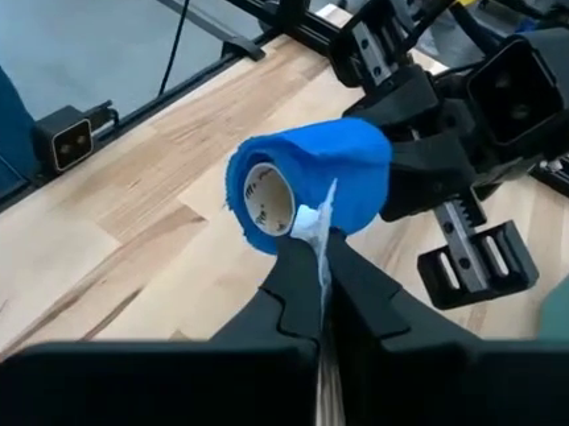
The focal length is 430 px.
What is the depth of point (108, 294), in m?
0.35
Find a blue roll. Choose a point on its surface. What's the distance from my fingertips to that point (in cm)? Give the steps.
Where the fingertips would meet: pixel (315, 257), depth ≈ 10.9 cm
Blue roll: pixel (285, 164), depth ≈ 15.2 cm
Ahead = object depth − fingertip depth = 15.2 − 10.9 = 4.3 cm
Right of the fingertips ≈ -0.6 cm
Down from the fingertips ≈ -2.6 cm
Distance = √(ahead² + right² + down²) = √(4.3² + (-0.6)² + (-2.6)²) = 5.1 cm
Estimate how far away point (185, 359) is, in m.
0.03
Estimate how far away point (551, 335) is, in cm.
40.8
